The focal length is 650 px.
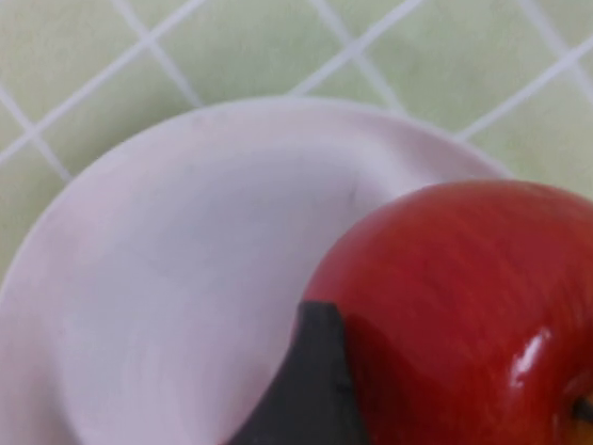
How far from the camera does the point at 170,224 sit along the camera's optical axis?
205 millimetres

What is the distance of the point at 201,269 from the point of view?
206mm

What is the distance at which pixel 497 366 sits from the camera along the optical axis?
9.5 centimetres

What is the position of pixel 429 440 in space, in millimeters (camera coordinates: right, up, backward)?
(20, -32, -97)

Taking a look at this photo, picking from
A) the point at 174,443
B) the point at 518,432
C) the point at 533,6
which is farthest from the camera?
the point at 174,443

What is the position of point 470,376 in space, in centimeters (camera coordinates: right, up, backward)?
(2.5, -2.2, -9.5)

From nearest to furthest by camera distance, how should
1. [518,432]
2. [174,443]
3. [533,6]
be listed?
[518,432], [533,6], [174,443]

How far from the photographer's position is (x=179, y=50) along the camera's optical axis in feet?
0.66

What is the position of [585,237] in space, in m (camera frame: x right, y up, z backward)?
(0.046, -0.002, -0.104)

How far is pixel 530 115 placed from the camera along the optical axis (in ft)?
0.64

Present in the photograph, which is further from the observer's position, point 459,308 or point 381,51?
point 381,51

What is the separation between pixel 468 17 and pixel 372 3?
0.03 metres

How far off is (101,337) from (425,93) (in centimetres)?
12.9

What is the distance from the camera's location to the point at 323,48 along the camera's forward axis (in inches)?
7.83

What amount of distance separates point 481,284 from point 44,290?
0.15 meters

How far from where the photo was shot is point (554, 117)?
0.20m

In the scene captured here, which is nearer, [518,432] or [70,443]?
[518,432]

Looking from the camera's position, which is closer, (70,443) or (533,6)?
(533,6)

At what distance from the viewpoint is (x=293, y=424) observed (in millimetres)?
72

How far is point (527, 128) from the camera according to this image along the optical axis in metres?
0.20

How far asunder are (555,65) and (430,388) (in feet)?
0.43

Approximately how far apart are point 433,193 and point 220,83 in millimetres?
104

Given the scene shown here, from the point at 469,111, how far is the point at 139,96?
103 mm
